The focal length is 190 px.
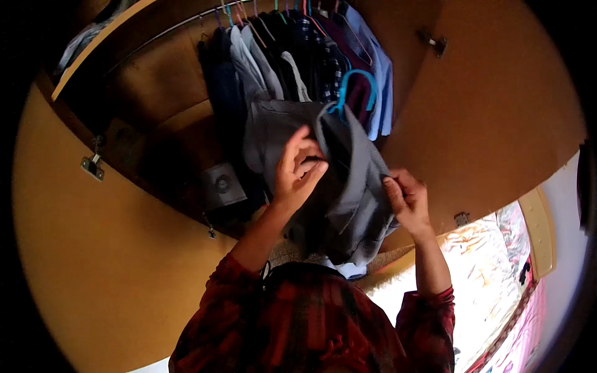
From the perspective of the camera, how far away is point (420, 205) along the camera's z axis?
0.787ft

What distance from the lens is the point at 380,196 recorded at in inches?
11.35

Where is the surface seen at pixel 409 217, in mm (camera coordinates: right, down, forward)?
(157, 42, 248)

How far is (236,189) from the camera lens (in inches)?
44.52

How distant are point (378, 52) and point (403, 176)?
0.387 meters

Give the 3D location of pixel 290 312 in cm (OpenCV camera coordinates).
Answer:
(-1.8, 18.1, 23.6)

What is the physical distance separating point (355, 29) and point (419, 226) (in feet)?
1.734

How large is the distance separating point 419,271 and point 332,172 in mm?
257

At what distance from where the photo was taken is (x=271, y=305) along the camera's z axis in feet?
0.819

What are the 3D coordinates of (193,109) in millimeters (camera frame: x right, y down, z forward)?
(-540, -393, 774)

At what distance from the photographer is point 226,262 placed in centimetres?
31.5

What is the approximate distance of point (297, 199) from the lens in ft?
0.974

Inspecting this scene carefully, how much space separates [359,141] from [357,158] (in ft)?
0.072

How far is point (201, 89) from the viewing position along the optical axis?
686mm

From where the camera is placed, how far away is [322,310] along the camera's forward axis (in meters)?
0.245

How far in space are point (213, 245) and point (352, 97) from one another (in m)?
0.690

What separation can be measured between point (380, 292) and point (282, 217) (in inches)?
30.38

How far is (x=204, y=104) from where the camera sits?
75.5 centimetres
